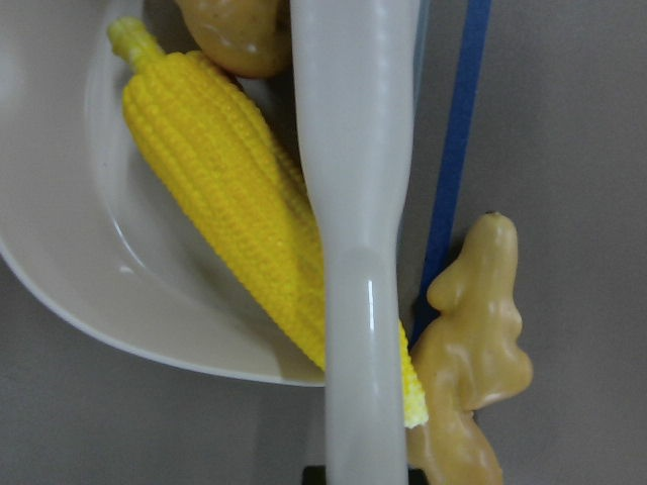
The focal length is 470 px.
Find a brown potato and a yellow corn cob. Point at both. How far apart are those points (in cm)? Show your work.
Brown potato: at (244, 34), depth: about 17.5 cm
Yellow corn cob: at (203, 136), depth: about 17.8 cm
Offset in the image plane: about 4.1 cm
Depth offset = 17.8 - 17.5 = 0.3 cm
Straight-line distance = sqrt(offset in the image plane^2 + depth offset^2) = sqrt(4.1^2 + 0.3^2) = 4.1 cm
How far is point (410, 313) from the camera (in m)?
0.23
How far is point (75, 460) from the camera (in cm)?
25.2
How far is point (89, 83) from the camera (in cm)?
22.3
